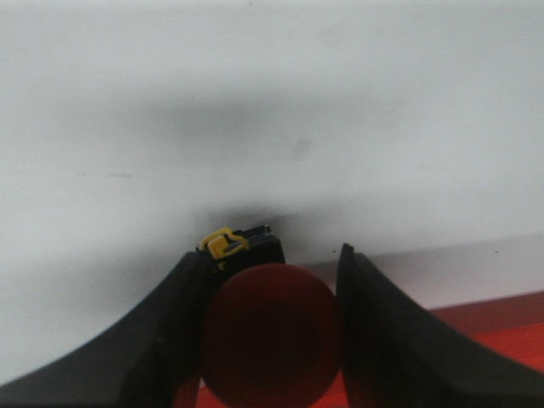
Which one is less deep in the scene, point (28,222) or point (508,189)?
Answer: point (28,222)
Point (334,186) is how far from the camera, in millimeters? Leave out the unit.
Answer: 203
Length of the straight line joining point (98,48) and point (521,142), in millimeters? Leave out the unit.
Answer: 213
